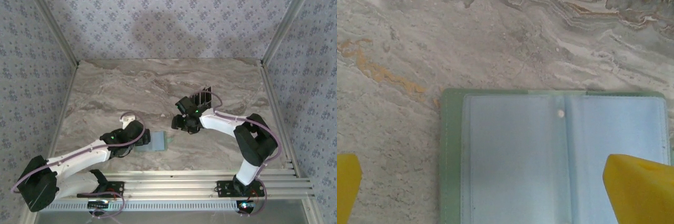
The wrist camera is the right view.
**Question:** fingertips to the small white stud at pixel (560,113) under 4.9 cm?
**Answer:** Nope.

